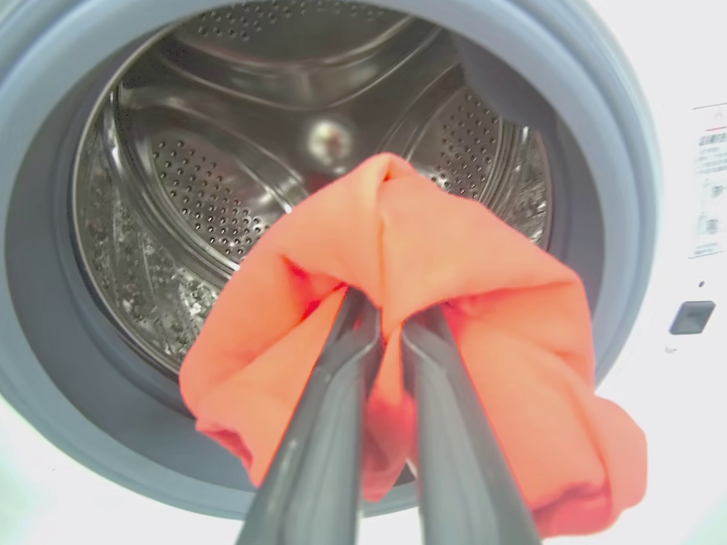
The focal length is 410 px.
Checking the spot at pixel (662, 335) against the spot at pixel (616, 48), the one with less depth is the spot at pixel (616, 48).
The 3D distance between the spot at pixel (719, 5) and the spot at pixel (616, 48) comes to 4.2 centimeters.
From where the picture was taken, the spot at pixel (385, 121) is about 53.6 centimeters away.
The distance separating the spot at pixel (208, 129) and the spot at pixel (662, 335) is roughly 53.3 centimeters.
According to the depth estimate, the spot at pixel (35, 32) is 13.7 centimeters from the camera.
